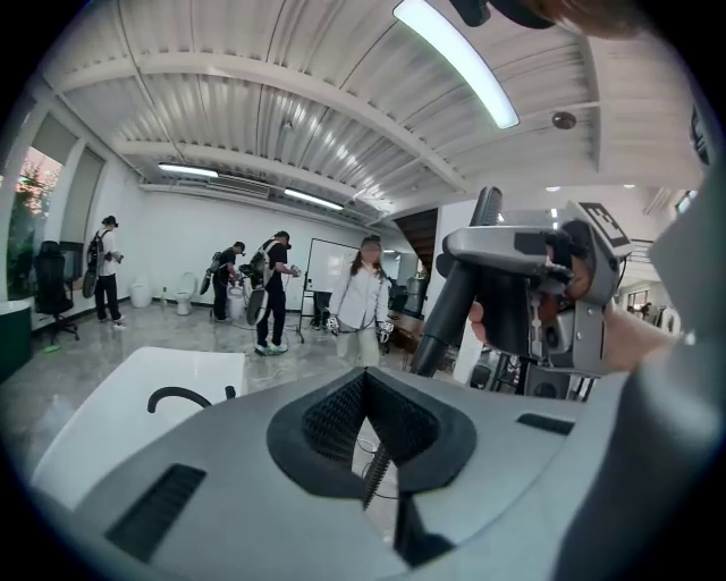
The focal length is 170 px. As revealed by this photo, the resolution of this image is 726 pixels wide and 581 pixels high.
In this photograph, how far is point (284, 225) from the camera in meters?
3.844

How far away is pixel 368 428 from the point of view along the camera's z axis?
3.827 ft

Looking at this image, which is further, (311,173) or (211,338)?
(311,173)

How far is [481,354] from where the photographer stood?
208.7 cm

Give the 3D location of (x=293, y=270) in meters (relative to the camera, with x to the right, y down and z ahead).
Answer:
(-0.872, -0.185, 2.072)

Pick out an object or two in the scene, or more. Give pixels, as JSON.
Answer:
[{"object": "ribbed hose", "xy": [371, 478]}]

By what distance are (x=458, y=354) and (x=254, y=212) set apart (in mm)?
4821

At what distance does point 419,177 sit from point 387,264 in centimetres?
325.2

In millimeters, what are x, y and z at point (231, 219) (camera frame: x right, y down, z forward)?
(-2941, -1484, 3188)

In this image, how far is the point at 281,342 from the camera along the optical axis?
2.499m

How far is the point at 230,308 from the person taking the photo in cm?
285.6

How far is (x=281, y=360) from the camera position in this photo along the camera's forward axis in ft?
6.499

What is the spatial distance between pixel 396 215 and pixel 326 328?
2.860 meters

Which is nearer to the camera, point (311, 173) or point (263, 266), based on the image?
point (263, 266)

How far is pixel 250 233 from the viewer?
3456 millimetres

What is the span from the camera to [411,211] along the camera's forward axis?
3.240 metres

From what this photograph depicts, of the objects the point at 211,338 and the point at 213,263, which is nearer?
the point at 211,338

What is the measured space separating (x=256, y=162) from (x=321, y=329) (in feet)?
10.617
